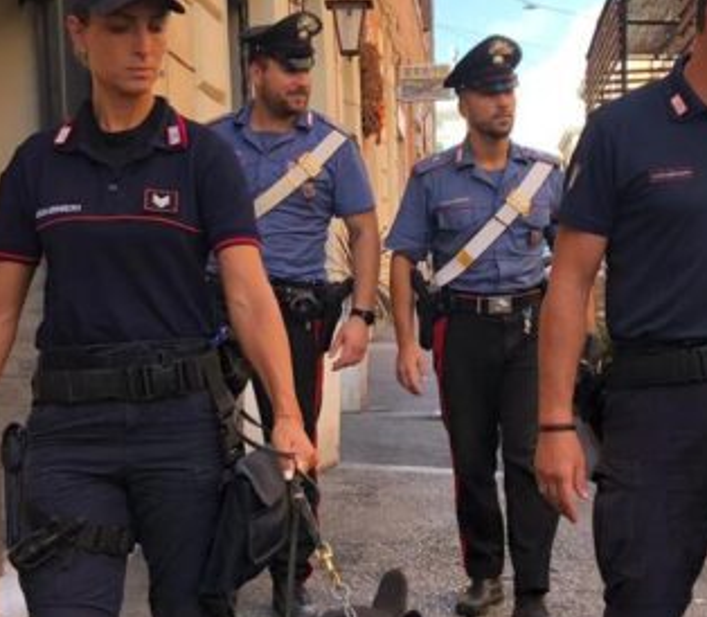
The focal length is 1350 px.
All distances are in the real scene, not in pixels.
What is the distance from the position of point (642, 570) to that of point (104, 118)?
5.13ft

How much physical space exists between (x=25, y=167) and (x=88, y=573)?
2.85 feet

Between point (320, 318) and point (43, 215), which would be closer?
point (43, 215)

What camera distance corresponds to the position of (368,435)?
11099 millimetres

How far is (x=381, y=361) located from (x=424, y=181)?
13.2m

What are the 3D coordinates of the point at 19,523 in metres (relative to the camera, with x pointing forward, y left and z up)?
(2.69, 0.68, -0.44)

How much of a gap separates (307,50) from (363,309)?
978mm

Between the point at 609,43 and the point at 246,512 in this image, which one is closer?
the point at 246,512

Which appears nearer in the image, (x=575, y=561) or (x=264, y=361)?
(x=264, y=361)

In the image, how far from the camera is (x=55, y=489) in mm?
2672

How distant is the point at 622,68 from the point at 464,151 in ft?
31.4

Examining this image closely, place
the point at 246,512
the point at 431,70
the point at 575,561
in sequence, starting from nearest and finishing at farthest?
the point at 246,512 < the point at 575,561 < the point at 431,70

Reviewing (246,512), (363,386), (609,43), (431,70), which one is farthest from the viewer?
(431,70)

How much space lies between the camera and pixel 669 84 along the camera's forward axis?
315cm

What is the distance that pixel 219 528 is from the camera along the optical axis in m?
2.73

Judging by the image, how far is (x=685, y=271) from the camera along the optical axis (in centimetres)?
302

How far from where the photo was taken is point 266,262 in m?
5.04

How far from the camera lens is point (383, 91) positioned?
2162 centimetres

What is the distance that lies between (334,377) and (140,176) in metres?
6.83

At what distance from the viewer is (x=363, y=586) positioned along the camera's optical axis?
19.3 feet

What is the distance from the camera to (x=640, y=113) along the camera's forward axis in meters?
3.12

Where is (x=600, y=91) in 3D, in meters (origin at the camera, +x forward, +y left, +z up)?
(18.98, -3.32, 2.94)

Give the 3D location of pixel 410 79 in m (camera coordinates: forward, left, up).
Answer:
(22.52, -0.91, 3.72)
